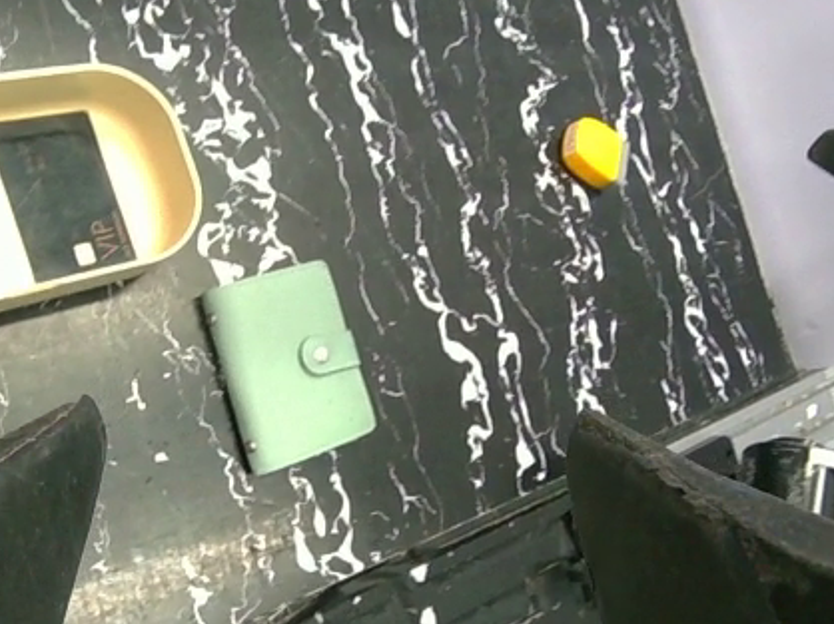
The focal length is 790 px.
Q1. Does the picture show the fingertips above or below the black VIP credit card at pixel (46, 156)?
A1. below

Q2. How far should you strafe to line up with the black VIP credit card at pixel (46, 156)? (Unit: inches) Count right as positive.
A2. -5.9

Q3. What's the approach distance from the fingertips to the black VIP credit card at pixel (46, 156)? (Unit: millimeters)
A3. 239

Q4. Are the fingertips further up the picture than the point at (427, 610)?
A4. yes

